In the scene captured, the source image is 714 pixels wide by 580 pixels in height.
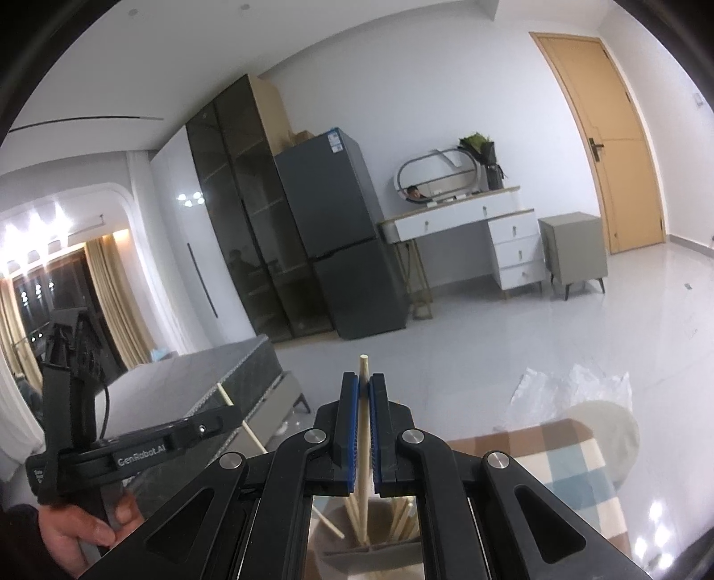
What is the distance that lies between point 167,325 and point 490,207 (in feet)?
10.088

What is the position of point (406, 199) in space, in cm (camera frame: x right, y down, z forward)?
(32.1, -83.0, 193.1)

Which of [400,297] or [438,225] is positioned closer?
[438,225]

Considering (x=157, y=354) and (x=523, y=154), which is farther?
(x=157, y=354)

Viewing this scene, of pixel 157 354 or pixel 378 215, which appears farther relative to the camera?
pixel 157 354

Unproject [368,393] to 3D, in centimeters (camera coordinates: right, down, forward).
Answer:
(0.2, 3.6, 11.4)

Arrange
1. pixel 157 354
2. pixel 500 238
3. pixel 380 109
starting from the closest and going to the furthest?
pixel 500 238
pixel 380 109
pixel 157 354

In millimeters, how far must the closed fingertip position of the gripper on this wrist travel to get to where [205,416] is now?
127

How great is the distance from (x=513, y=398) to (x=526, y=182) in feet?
5.543

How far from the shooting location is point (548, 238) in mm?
1412

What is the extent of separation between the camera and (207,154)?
177.4 centimetres

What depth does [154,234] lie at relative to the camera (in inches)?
80.58

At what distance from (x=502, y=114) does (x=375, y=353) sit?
6.708 feet

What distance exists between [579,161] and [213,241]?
10.401 feet

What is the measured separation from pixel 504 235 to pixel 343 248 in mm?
1030

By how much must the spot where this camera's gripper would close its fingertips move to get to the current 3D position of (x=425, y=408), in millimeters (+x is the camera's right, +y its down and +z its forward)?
(254, 371, 941)

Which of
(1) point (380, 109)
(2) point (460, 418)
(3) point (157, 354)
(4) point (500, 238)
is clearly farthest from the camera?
(3) point (157, 354)

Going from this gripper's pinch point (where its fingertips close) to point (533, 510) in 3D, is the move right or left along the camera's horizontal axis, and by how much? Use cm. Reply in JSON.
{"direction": "right", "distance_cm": 4.4}

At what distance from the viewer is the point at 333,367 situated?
1.677 meters

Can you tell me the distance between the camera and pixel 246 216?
191.0 centimetres

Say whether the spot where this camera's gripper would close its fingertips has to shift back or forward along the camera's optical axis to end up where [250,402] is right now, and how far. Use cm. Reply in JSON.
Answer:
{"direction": "forward", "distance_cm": 84.0}

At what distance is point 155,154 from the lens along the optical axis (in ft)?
6.457

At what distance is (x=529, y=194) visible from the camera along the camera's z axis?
172.0 centimetres

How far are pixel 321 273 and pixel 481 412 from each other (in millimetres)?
1320

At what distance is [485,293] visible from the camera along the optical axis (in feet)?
6.318

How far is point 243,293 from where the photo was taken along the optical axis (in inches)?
86.03

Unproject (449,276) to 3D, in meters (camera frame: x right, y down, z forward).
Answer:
(0.711, -0.275, 2.200)
